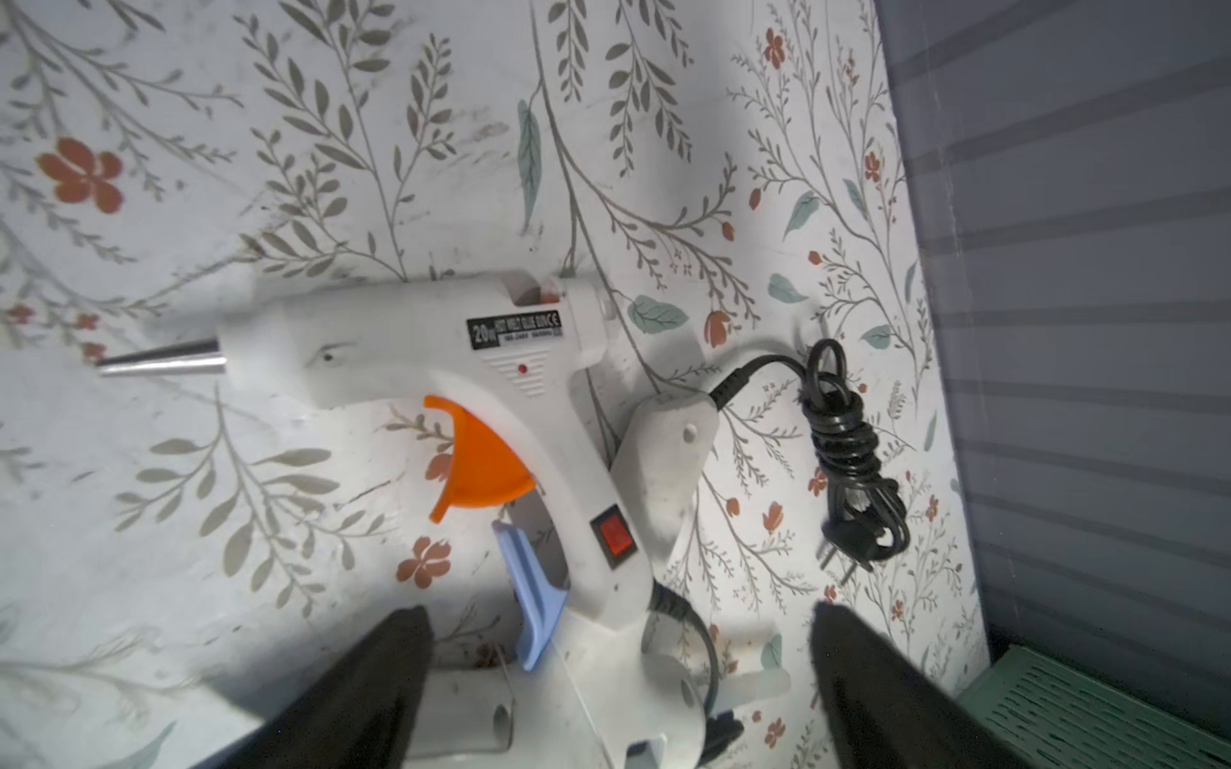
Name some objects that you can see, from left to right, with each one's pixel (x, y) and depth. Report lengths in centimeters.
1. white glue gun: [585, 692], 13.7 cm
2. green plastic basket: [1054, 714], 36.5 cm

